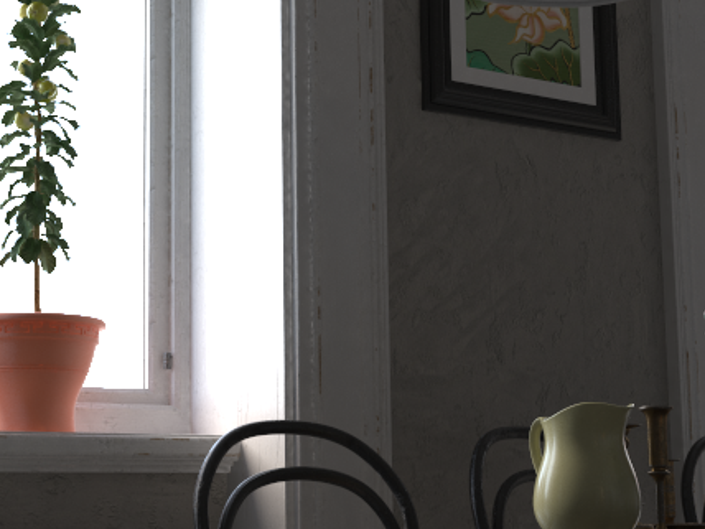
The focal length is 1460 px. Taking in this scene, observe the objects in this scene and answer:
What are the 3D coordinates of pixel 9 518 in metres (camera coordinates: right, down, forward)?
(-0.60, 0.44, 2.52)

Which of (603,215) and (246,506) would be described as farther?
(603,215)

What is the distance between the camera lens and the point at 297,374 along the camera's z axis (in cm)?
261

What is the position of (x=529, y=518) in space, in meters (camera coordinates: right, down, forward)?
(0.35, 0.50, 2.89)

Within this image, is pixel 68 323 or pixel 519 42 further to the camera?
pixel 519 42

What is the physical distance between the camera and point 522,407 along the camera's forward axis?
2916 mm

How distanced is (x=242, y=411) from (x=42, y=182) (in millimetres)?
567

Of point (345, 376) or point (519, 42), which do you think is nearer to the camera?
point (345, 376)

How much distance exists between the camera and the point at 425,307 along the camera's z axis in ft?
9.25

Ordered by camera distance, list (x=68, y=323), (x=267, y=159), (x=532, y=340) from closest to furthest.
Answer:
(x=68, y=323)
(x=267, y=159)
(x=532, y=340)

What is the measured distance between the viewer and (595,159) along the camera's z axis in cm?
312

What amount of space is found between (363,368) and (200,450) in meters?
0.34

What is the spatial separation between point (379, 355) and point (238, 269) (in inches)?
12.8

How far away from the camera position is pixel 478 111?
2.95 metres

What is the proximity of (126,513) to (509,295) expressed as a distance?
879 mm

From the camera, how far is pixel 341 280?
2.69 metres

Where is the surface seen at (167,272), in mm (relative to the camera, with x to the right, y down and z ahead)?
(-378, 17, 2960)

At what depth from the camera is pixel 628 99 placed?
3.20m

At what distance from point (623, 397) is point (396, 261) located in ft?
2.05

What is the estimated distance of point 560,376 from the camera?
298 cm

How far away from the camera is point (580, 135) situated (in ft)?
10.2

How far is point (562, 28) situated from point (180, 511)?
1.29 meters

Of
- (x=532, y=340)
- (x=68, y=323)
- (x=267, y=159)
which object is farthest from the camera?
(x=532, y=340)
